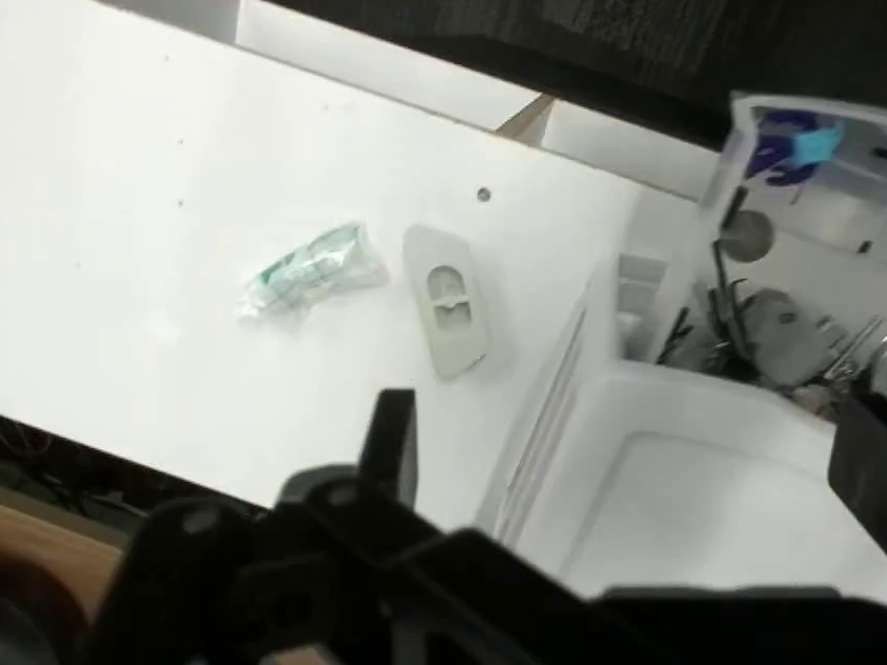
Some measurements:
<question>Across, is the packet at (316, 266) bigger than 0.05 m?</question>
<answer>nope</answer>
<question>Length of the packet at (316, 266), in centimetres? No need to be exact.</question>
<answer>8 cm</answer>
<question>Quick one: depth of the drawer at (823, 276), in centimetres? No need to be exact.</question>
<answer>30 cm</answer>
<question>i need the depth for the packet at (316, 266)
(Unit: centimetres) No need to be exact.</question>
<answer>45 cm</answer>
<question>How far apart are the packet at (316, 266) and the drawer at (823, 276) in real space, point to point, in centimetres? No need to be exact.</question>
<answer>28 cm</answer>
